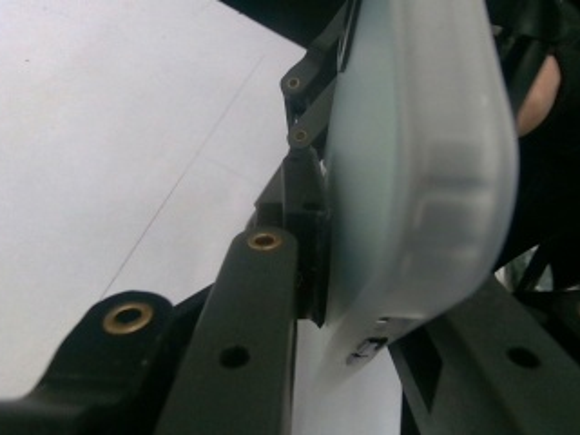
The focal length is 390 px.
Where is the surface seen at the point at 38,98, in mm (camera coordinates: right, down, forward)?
(-179, -85, 284)

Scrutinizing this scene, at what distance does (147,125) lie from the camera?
1.017 ft

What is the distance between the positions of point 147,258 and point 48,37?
0.22 meters

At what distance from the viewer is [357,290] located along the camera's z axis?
2.60 inches

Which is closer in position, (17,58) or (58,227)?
(58,227)

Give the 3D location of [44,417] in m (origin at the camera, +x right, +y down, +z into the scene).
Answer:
(-0.026, 0.021, 0.042)

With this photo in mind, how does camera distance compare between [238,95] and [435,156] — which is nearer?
[435,156]

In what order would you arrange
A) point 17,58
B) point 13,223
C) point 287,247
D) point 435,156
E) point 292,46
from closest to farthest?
point 435,156 → point 287,247 → point 13,223 → point 17,58 → point 292,46

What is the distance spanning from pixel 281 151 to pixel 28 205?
20.0 centimetres

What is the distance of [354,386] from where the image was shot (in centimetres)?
25.4

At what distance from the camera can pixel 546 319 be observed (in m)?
0.06

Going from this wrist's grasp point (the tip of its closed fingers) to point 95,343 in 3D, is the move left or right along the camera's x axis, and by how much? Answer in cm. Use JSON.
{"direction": "left", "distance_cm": 3.6}

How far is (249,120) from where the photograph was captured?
365mm

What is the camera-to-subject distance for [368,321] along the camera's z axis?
0.220 feet

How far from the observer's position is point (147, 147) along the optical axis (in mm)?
298

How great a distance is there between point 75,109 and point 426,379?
307 millimetres

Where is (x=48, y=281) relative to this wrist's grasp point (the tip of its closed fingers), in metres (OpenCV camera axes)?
(-0.139, 0.040, 0.109)

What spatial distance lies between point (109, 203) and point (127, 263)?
4.5 centimetres

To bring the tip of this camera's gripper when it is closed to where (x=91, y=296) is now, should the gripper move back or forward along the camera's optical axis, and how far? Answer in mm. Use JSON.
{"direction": "forward", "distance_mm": 114}

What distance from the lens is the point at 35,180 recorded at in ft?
0.81

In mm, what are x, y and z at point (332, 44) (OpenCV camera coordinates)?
(17, -68, 154)

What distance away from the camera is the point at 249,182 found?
32.0 cm

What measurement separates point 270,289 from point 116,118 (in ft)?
0.93

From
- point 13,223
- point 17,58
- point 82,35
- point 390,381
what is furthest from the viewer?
point 82,35

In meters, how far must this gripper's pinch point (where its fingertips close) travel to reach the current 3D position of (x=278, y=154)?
0.25

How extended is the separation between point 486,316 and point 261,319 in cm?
3.5
